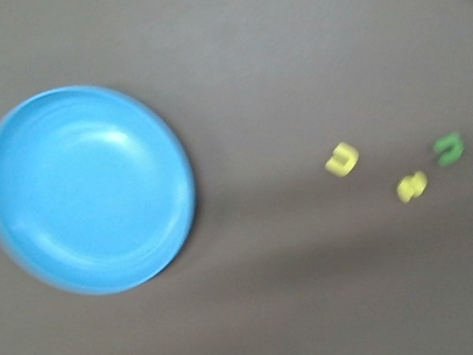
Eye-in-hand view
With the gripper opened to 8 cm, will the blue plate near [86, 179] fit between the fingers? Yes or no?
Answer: no
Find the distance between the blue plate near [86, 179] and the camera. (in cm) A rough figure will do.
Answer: 44
